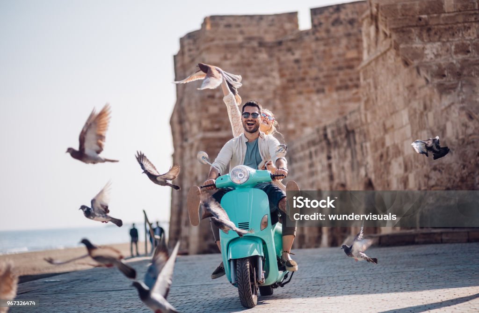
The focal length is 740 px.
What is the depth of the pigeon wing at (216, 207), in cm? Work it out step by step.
Edge pixels: (204, 189), (204, 218)
True size: about 22.1 cm
Size in pixels = 218 - 189 = 29 px
Depth = focal length * true size / size in pixels = 740 * 22.1 / 29 = 563.9 cm
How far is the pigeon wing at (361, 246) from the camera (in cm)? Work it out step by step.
Edge pixels: (352, 245), (372, 243)
True size: about 18.7 cm
Size in pixels = sqrt((372 - 352)^2 + (245 - 243)^2) = 20 px
Depth = focal length * true size / size in pixels = 740 * 18.7 / 20 = 691.9 cm
